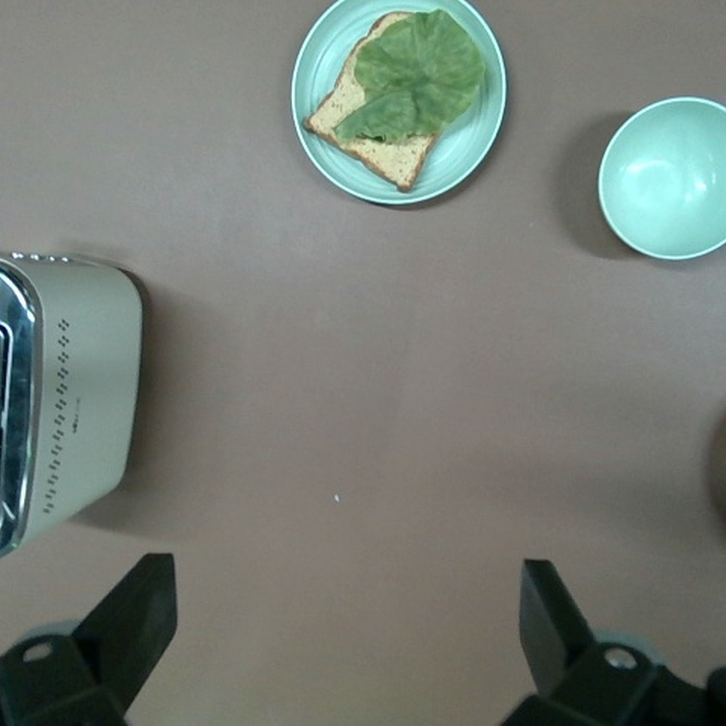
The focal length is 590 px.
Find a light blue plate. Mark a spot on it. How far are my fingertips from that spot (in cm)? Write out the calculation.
Where the fingertips would meet: at (349, 591), depth ≈ 16.4 cm
Light blue plate: at (345, 23), depth ≈ 54.5 cm
Ahead = object depth - fingertip depth = 54.5 - 16.4 = 38.1 cm
Right of the fingertips ≈ -2.7 cm
Down from the fingertips ≈ -38.6 cm
Straight-line distance = √(ahead² + right² + down²) = √(38.1² + (-2.7)² + (-38.6)²) = 54.3 cm
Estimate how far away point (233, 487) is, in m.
0.628
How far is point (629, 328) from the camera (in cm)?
56.8
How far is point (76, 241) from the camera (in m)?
0.608
